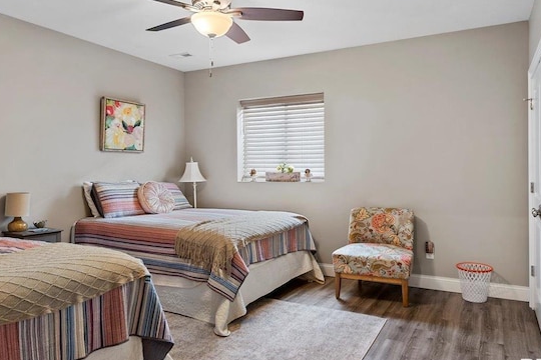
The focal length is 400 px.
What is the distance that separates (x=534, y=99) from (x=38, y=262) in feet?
11.7

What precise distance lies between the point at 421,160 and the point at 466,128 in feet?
1.69

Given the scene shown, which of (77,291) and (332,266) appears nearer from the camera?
(77,291)

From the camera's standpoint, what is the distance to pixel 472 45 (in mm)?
3712

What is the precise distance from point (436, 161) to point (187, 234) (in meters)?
2.51

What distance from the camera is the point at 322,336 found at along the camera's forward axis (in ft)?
9.39

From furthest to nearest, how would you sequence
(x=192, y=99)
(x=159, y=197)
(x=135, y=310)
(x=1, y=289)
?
(x=192, y=99) → (x=159, y=197) → (x=135, y=310) → (x=1, y=289)

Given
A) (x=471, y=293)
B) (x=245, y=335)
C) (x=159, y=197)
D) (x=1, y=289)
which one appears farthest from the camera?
(x=159, y=197)

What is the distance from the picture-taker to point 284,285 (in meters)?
4.16

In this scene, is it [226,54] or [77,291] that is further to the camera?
[226,54]

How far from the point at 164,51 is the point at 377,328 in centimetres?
359

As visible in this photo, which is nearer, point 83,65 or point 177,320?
point 177,320

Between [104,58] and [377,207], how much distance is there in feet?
11.1

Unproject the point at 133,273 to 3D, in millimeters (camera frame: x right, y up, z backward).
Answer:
(-740, -507, -2177)

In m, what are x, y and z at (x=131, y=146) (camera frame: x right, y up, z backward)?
(-1.63, 0.40, -4.70)

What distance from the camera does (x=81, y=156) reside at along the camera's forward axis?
418 centimetres

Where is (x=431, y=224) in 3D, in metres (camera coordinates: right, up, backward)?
(1.62, -0.45, -3.95)

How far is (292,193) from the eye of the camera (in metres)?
4.74

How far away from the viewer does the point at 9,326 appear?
5.47 ft

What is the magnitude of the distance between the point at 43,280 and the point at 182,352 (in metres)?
1.20

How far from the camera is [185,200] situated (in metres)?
4.94

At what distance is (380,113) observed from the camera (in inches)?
164

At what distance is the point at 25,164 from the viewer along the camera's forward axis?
366 cm
